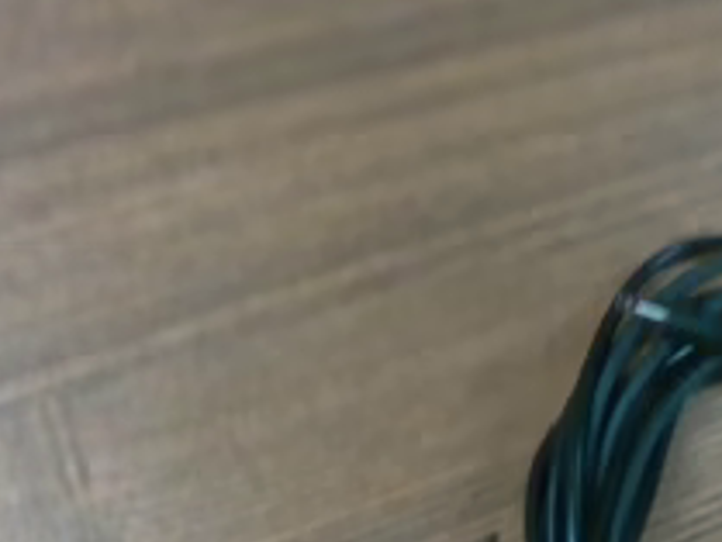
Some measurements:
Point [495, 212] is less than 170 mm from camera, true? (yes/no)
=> No
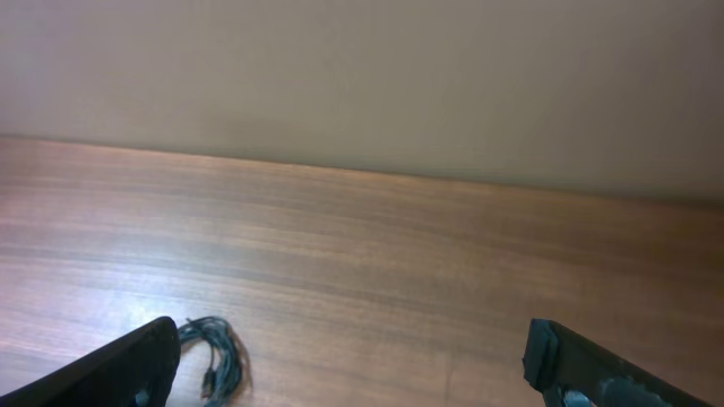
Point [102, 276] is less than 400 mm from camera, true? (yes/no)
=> No
